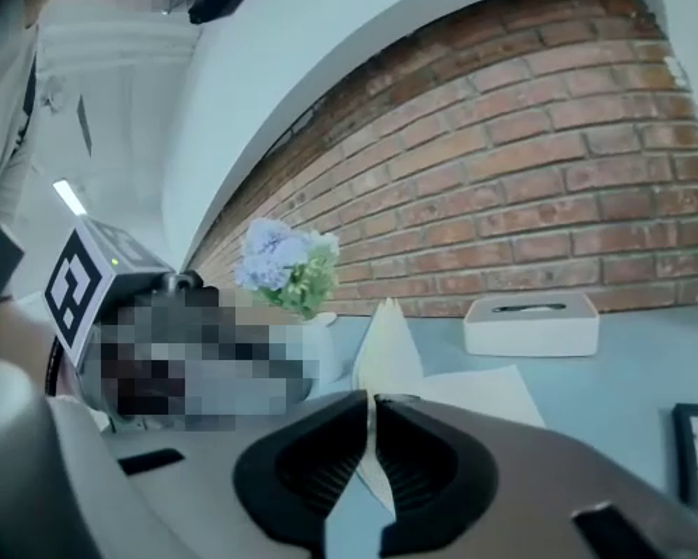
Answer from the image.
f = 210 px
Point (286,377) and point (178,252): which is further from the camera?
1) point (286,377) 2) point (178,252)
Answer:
2
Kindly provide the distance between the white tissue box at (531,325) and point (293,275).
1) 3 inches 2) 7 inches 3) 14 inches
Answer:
3
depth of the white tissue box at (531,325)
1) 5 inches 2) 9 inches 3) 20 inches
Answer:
2
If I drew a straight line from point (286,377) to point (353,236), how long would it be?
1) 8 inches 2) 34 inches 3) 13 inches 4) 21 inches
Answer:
4
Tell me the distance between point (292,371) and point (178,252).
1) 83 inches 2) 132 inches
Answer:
2
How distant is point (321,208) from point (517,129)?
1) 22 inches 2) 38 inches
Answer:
1
